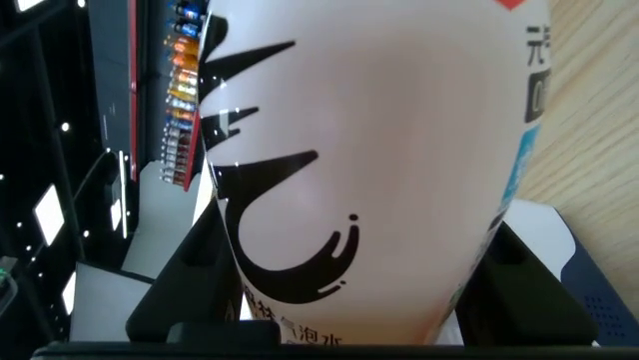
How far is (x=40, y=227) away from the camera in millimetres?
3309

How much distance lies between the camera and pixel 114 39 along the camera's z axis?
1.851m

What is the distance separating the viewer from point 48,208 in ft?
11.011

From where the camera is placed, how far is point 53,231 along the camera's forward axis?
3490 millimetres

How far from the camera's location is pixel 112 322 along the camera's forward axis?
667 millimetres

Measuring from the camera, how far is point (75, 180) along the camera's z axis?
3.696m
